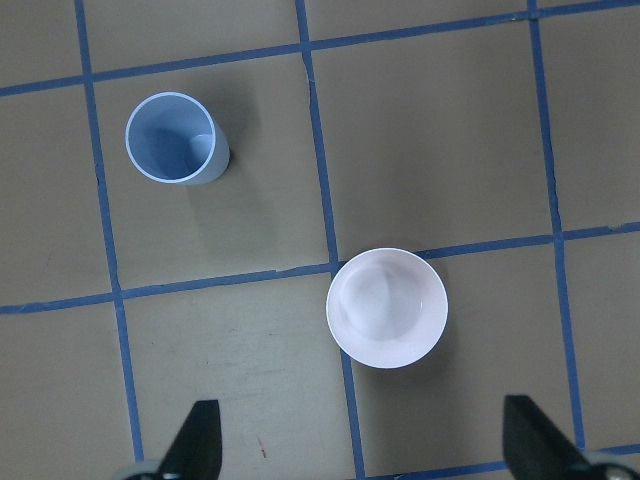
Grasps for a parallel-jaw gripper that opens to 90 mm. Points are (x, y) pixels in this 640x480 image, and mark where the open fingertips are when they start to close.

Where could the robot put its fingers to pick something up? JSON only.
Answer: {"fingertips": [[405, 318], [449, 334]]}

